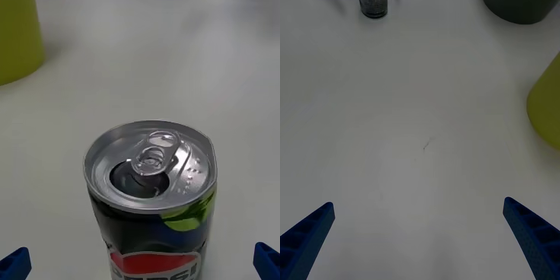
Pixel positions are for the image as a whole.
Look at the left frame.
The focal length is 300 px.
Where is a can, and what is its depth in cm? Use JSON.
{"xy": [153, 229], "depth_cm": 10.5}
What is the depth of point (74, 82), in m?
0.387
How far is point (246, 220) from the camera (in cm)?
21.6
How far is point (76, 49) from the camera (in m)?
0.469
